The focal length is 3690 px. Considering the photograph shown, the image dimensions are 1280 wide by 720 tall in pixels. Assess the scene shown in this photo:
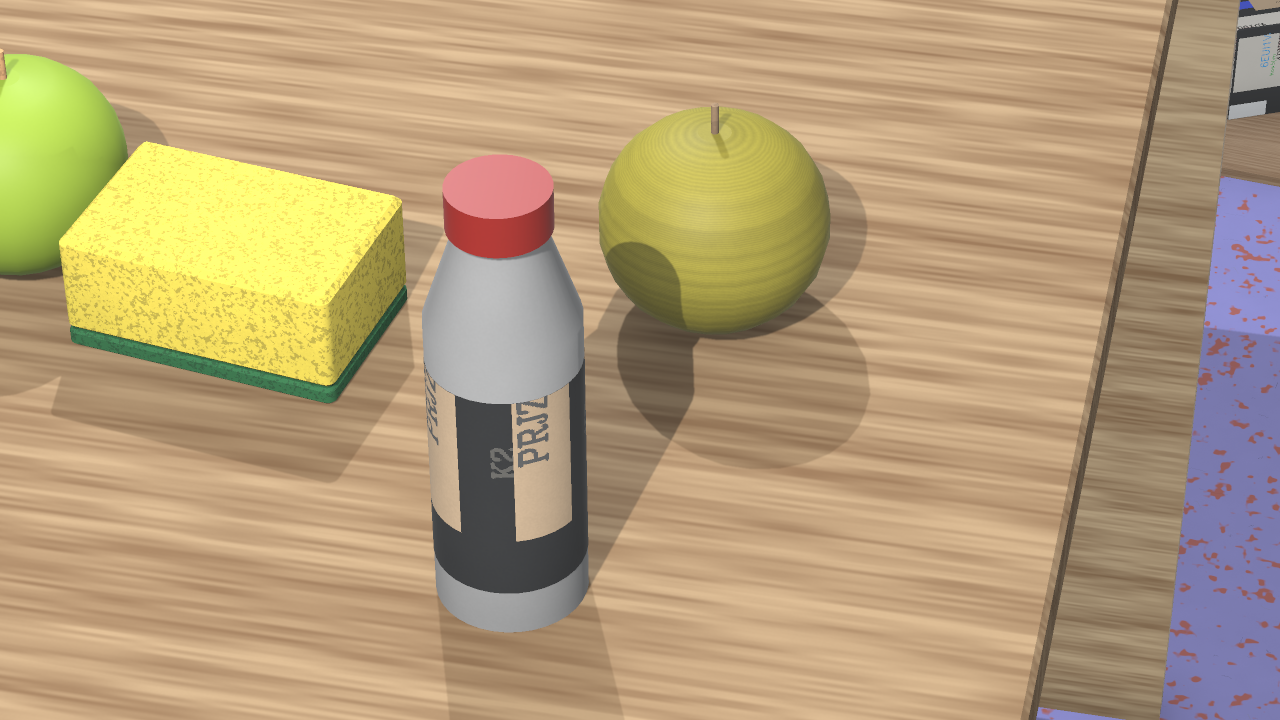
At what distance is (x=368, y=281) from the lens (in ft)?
3.768

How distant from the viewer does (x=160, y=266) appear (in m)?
1.135

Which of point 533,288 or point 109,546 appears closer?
point 533,288

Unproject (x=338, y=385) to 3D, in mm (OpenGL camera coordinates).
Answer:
(-94, -8, -1144)

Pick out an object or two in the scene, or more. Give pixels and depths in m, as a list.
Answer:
- bottle [505,403]: 1.009 m

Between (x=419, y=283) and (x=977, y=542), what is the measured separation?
214 millimetres

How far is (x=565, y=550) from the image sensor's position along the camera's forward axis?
105.1cm

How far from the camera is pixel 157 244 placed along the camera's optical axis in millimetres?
1142

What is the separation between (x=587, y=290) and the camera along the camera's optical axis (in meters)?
1.190

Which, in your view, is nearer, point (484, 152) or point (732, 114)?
point (732, 114)

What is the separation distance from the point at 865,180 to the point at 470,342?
0.272m

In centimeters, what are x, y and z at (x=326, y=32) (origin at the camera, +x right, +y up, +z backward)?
(-11.1, 11.6, -131.1)

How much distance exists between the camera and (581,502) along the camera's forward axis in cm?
105.0

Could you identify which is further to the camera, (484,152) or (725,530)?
(484,152)

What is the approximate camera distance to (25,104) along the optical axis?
116.0 cm

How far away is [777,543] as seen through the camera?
1.091m

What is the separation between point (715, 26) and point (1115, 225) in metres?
0.178

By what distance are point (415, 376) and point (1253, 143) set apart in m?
1.487
